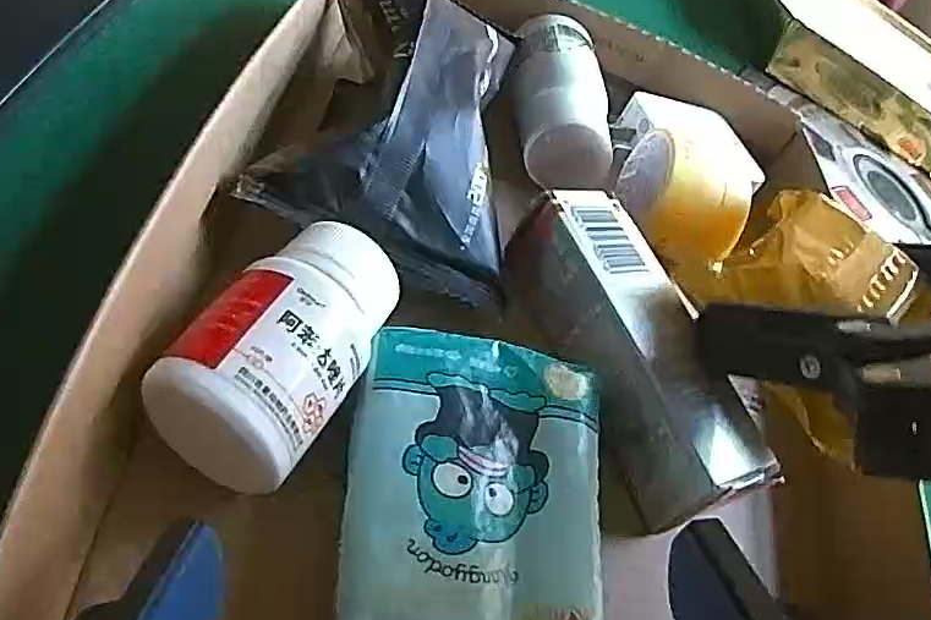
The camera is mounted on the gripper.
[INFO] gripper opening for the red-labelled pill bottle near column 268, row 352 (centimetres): 3
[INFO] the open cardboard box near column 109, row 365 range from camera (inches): 5
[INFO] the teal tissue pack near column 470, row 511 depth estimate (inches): 6
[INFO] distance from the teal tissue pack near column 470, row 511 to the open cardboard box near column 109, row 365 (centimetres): 7
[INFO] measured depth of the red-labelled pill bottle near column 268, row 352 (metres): 0.14
